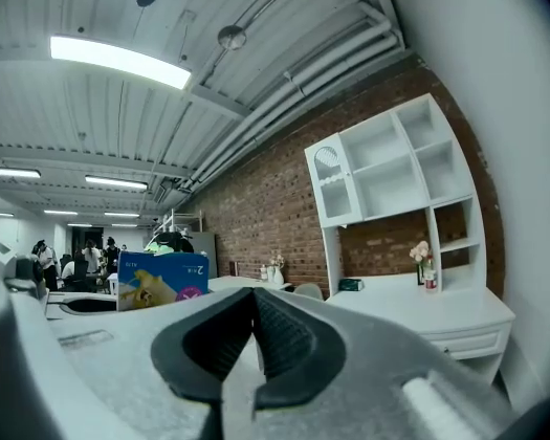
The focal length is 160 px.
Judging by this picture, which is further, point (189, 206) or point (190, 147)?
point (189, 206)

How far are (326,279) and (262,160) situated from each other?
64.02 inches

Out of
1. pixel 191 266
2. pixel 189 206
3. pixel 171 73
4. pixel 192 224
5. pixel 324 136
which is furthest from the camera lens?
pixel 189 206

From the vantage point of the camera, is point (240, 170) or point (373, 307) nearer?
point (373, 307)

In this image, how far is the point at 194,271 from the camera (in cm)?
14.2

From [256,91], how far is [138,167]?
98.61 inches

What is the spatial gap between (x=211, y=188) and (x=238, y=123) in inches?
58.30

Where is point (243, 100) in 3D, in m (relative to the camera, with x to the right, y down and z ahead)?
(-0.354, -1.513, 1.649)

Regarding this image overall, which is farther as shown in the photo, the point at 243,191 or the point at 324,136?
the point at 243,191

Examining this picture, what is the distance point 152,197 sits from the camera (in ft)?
12.32

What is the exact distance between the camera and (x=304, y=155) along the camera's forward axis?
1.63m

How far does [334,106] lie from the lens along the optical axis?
1.37m

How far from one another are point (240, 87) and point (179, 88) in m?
0.77

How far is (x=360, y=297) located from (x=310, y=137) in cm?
153.4

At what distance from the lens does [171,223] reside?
2.99m

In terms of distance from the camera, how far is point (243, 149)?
6.803 feet

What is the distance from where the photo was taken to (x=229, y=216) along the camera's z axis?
2539 mm

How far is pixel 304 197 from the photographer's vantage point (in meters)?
1.65

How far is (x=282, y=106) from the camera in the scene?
56.46 inches

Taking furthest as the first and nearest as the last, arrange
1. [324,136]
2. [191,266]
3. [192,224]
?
1. [192,224]
2. [324,136]
3. [191,266]

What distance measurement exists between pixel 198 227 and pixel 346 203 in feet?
9.94

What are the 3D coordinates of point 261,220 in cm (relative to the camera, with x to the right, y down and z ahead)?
(-17.7, 0.8, 206.4)

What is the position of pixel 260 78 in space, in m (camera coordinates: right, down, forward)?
(-0.110, -1.577, 1.374)
